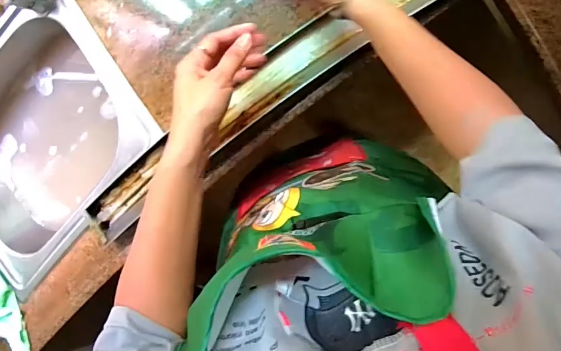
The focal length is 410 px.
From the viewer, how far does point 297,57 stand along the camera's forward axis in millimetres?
542

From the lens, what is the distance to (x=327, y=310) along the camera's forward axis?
0.26 metres

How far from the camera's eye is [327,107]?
114.4 cm

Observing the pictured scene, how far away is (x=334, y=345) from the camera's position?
21.6 centimetres

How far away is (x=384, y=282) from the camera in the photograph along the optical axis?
0.24 m

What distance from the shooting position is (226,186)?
1.03 meters

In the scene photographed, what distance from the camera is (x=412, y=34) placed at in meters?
0.34

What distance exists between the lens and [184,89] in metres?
0.38

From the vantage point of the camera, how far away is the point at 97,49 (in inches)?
21.58
